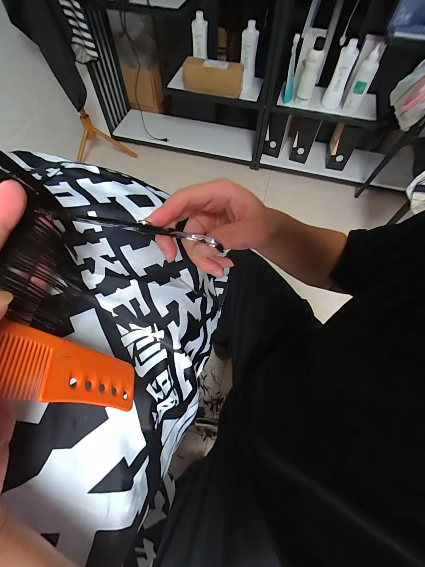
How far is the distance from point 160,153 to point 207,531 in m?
1.624

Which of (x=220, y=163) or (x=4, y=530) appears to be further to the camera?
(x=220, y=163)

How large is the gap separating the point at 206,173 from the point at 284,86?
1.918ft

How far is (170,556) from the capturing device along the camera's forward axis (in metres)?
0.383

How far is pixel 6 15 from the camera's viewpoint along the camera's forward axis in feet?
3.048

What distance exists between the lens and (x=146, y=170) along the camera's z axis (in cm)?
153.4

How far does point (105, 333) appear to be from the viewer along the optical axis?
20.1 cm

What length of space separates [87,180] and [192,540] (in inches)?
20.87

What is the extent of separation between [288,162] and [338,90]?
375mm

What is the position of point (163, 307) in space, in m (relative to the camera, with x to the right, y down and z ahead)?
(-0.048, 0.024, 0.247)

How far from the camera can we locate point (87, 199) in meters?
0.216

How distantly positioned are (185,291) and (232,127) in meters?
1.504

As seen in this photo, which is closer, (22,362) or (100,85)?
(22,362)

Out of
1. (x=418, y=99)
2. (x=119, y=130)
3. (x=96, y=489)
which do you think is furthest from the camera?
(x=119, y=130)

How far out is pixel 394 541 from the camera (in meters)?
0.141

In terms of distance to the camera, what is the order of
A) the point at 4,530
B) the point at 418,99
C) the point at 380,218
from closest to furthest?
the point at 4,530 < the point at 418,99 < the point at 380,218

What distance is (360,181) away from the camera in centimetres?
138.2

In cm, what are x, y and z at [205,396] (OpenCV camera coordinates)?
(-2.5, 43.3, 97.1)

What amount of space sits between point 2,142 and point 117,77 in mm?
746

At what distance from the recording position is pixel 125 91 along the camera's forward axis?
1498 mm

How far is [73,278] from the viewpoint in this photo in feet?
0.589

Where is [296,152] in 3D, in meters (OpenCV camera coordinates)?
(0.466, -0.721, 1.396)

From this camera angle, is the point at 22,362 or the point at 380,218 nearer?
the point at 22,362
